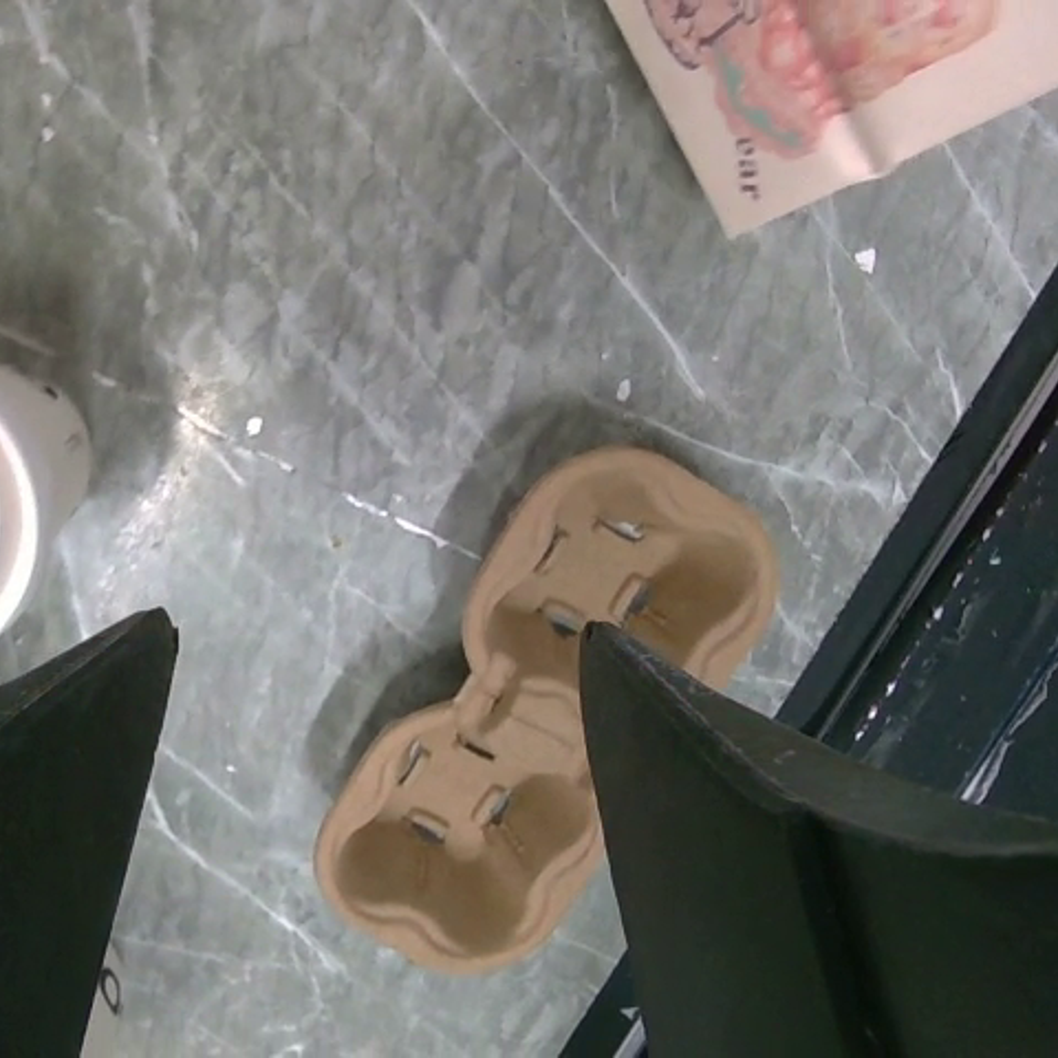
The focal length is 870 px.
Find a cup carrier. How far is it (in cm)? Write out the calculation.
Pixel: (532, 706)
Edge pixels: (395, 948), (697, 479)
Size in the image = sqrt((697 - 395)^2 + (948 - 479)^2) = 558 px
Actual size: about 21.3 cm
Distance from the camera = focal length * actual size / size in the image = 870 * 21.3 / 558 = 33.2 cm
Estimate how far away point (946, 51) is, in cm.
21.4
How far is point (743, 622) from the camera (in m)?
0.316
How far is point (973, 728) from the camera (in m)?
0.384
